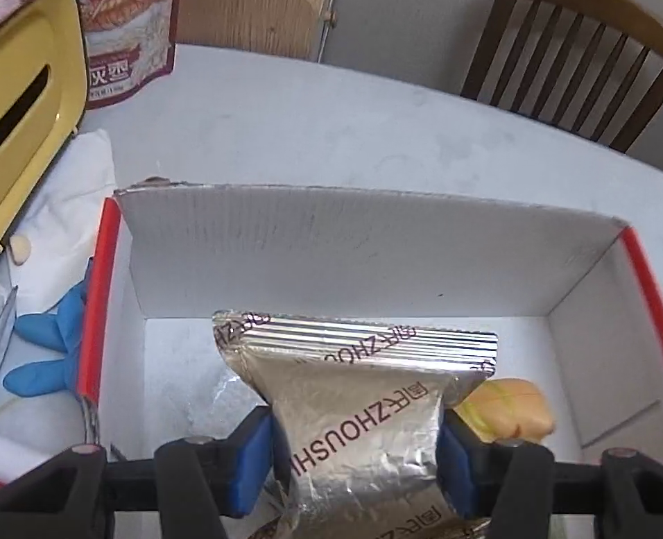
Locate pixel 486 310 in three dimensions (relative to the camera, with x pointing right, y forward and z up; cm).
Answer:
(10.1, 32.6, -2.6)

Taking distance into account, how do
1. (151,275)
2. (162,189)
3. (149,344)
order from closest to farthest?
(162,189) → (151,275) → (149,344)

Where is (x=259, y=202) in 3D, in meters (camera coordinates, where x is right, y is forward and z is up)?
(-0.032, 0.228, 0.030)

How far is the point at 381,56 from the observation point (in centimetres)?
110.5

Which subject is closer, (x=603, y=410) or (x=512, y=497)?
(x=512, y=497)

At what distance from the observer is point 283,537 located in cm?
12.5

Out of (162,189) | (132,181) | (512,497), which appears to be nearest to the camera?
(512,497)

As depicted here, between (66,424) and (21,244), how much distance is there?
127mm

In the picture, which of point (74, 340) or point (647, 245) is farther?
point (647, 245)

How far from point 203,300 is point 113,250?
0.285ft

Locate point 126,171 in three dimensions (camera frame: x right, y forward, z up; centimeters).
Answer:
(-15.3, 36.0, 7.4)

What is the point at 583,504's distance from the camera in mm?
84

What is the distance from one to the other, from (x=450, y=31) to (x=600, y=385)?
96.1cm

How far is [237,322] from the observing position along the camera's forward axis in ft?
0.514

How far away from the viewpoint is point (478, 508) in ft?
0.329

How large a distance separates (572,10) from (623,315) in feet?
2.736

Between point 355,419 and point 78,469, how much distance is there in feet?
0.249

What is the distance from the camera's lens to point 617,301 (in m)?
0.265

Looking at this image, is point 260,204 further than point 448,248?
No

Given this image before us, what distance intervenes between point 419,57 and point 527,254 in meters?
0.946

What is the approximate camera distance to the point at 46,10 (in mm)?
265

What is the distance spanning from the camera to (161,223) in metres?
0.228

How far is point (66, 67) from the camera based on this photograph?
316mm
